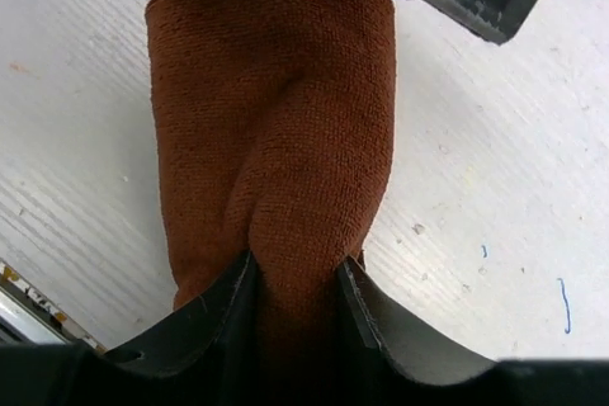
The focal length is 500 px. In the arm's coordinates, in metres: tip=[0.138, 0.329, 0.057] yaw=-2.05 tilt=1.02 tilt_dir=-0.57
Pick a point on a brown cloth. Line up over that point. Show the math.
Brown cloth: at (272, 47)
Spot straight below the gripper: (296, 264)
Error right in the picture ≈ -0.010 m
Error up in the picture ≈ 0.058 m
Picture right, in the arm's axes = (cos(yaw), sin(yaw)) = (cos(-2.05), sin(-2.05)) = (-0.461, -0.887)
Picture up, in the arm's axes = (-sin(yaw), cos(yaw)) = (0.887, -0.461)
Move = error right × picture right + error up × picture up = -0.010 × (-0.461, -0.887) + 0.058 × (0.887, -0.461) = (0.056, -0.018) m
Target = tip + move = (0.138, 0.329) + (0.056, -0.018) = (0.194, 0.311) m
Distance to move = √(0.056² + (-0.018)²) = 0.059 m
Lined up to begin with (within 0.02 m)? 0.059 ≥ 0.02, so no
